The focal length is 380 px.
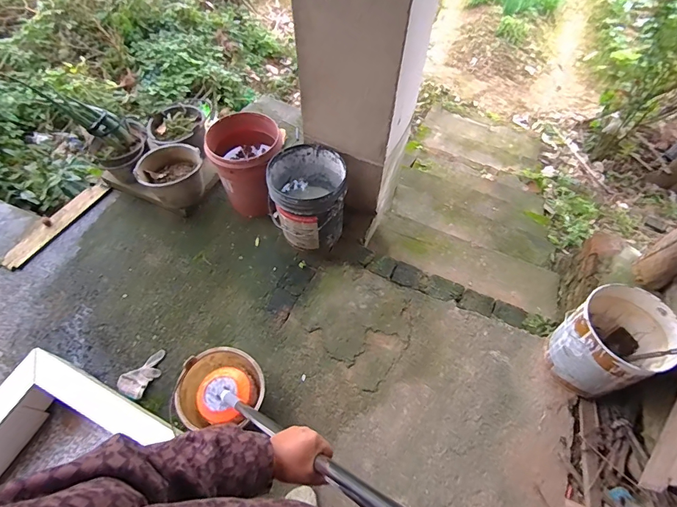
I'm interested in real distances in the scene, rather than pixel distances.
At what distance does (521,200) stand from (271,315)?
1.955 m

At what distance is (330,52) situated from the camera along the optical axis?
4.051 feet

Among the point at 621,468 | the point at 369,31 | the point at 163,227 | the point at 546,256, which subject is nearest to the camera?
the point at 369,31

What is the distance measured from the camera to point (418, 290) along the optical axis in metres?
1.632

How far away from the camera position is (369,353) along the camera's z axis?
147.4 centimetres

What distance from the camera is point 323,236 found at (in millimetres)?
1618

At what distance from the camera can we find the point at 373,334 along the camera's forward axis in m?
1.516

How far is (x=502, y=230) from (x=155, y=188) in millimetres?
1813

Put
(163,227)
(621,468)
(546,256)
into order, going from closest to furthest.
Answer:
(621,468), (163,227), (546,256)

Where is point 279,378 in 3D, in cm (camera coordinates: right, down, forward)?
(-22.0, 46.3, 141.4)

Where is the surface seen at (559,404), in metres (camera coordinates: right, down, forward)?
(0.800, 0.546, 1.384)

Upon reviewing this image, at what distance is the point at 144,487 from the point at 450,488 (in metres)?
1.162

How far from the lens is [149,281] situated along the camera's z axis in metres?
1.640

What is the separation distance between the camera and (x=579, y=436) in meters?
1.332

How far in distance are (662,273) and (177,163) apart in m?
2.079

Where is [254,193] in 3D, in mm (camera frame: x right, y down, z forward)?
(-373, -265, 1687)

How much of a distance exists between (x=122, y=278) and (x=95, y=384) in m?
0.508

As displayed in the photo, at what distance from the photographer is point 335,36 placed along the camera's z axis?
1.187 metres

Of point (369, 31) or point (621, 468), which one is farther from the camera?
point (621, 468)

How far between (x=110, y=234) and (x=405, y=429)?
1.529m

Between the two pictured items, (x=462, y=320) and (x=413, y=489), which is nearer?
(x=413, y=489)

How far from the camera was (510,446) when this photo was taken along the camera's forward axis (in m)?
1.300

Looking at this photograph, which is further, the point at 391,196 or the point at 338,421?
the point at 391,196
